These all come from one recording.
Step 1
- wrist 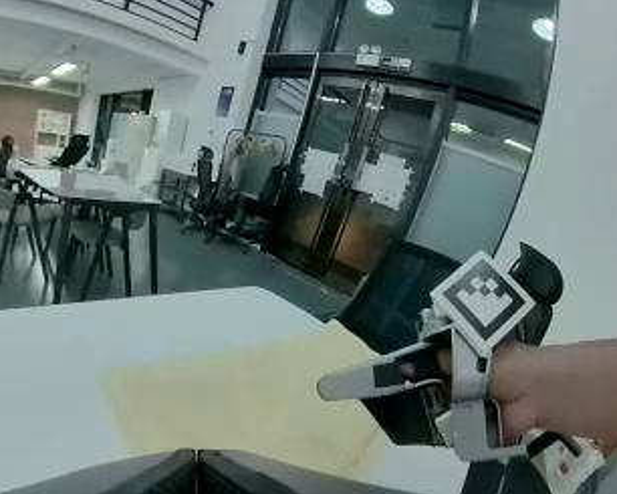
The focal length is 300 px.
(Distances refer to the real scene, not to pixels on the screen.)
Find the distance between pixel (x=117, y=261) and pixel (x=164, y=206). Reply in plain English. Pixel (x=117, y=261) and pixel (x=164, y=206) sit about 2.57 meters from each other.
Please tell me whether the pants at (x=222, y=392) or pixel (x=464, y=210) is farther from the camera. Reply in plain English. In terms of distance to the camera, between the pants at (x=222, y=392) and pixel (x=464, y=210) the larger belongs to pixel (x=464, y=210).
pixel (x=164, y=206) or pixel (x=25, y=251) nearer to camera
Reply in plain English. Of pixel (x=164, y=206) and pixel (x=25, y=251), the shallower in depth is pixel (x=25, y=251).
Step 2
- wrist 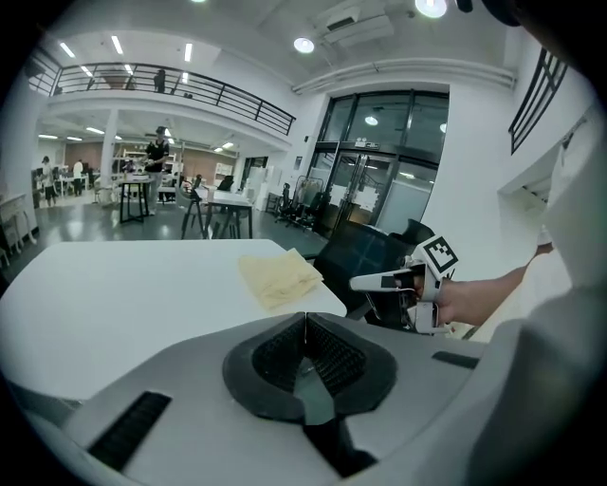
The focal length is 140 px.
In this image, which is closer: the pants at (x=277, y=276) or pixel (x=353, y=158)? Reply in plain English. Comparing the pants at (x=277, y=276) with pixel (x=353, y=158), the nearer to the camera is the pants at (x=277, y=276).
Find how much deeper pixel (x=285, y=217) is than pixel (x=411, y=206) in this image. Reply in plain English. Taking pixel (x=411, y=206) as the reference, pixel (x=285, y=217) is farther away by 2.03 meters.
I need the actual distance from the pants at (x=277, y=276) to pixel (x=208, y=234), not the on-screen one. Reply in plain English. The real-world distance between the pants at (x=277, y=276) and pixel (x=208, y=234) is approximately 2.38 meters.
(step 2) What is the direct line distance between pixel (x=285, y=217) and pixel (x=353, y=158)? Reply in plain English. Taking depth into account, pixel (x=285, y=217) and pixel (x=353, y=158) are 2.70 meters apart.
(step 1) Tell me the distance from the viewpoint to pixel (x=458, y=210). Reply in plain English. Looking through the camera, pixel (x=458, y=210) is about 3.33 meters away.
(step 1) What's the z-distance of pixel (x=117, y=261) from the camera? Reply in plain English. In camera coordinates, pixel (x=117, y=261) has a depth of 2.35 meters.
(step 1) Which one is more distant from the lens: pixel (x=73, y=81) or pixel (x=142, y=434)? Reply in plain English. Comparing pixel (x=142, y=434) and pixel (x=73, y=81), the more distant object is pixel (x=73, y=81).
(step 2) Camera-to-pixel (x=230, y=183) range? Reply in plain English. In camera coordinates, pixel (x=230, y=183) has a depth of 3.29 meters.
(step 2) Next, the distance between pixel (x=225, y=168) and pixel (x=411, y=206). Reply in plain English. The estimated distance from pixel (x=411, y=206) to pixel (x=225, y=168) is 7.39 meters.
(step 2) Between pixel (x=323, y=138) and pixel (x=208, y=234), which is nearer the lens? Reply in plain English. When pixel (x=208, y=234) and pixel (x=323, y=138) are compared by distance to the camera, the closer is pixel (x=208, y=234).
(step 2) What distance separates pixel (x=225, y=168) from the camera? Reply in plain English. The camera depth at pixel (x=225, y=168) is 5.87 meters.
